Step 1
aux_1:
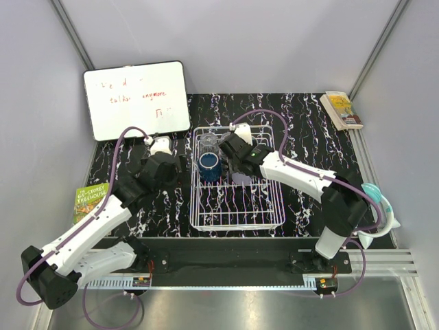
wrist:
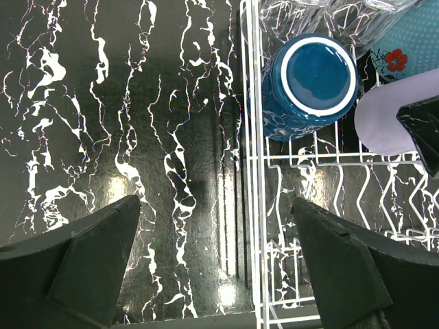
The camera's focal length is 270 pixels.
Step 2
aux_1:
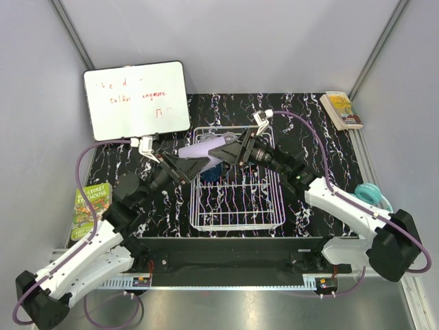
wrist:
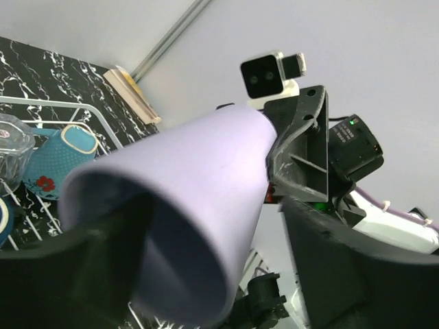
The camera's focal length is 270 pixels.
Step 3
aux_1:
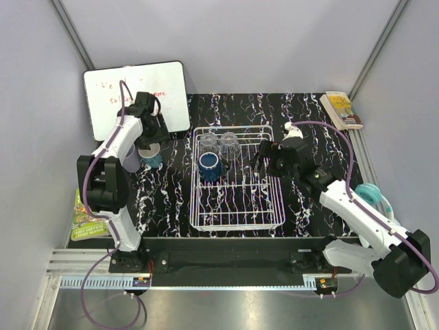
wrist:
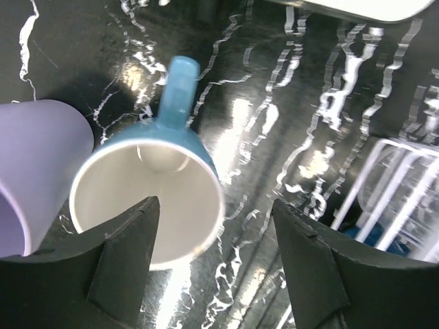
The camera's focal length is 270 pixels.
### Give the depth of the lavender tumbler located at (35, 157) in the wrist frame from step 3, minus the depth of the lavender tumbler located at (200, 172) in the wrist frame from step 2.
0.024 metres

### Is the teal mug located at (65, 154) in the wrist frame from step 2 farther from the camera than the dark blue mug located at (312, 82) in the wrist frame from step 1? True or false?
True

